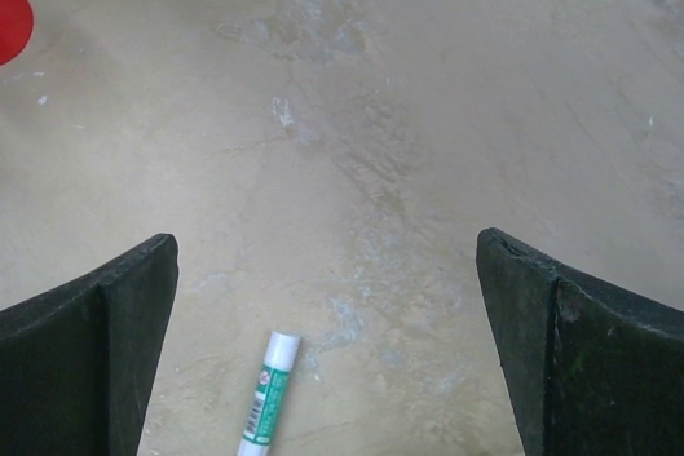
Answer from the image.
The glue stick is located 0.228 meters from the end effector's fingertips.
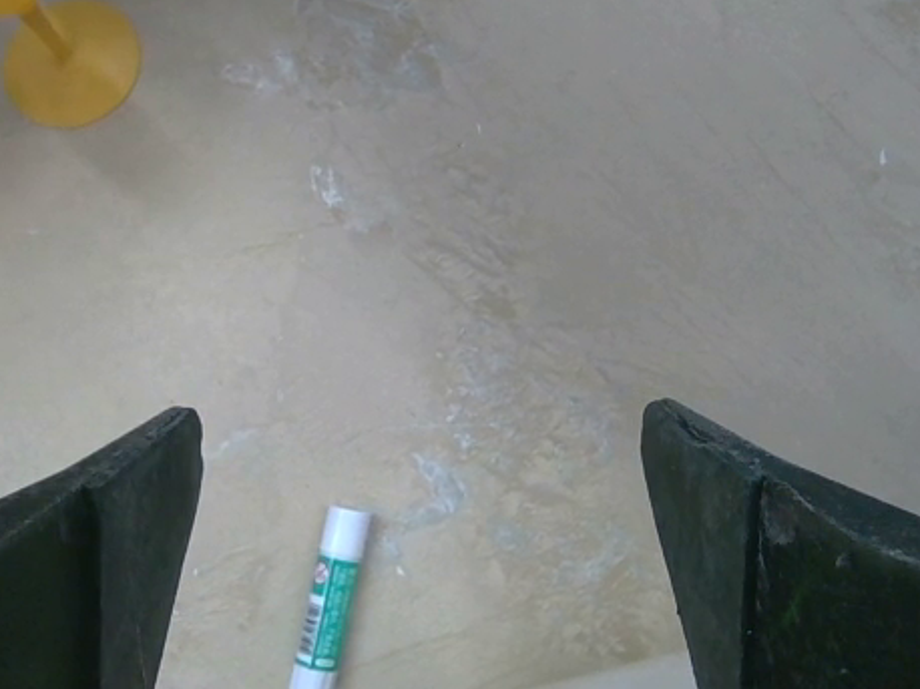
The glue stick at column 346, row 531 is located 0.217 meters from the end effector's fingertips.
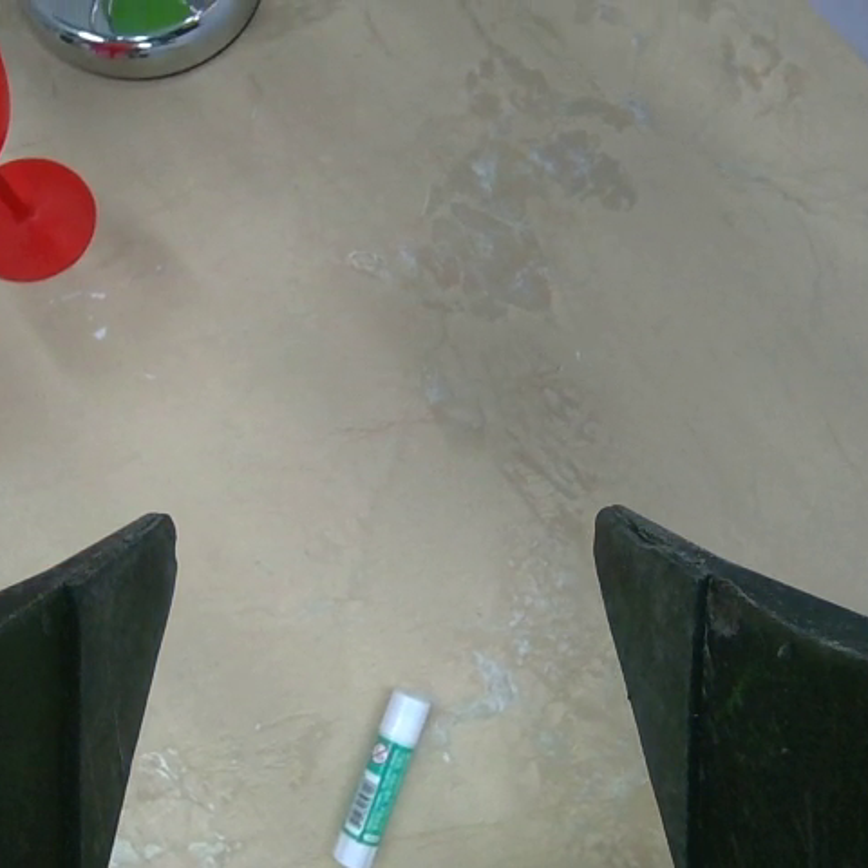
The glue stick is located 0.223 meters from the end effector's fingertips.
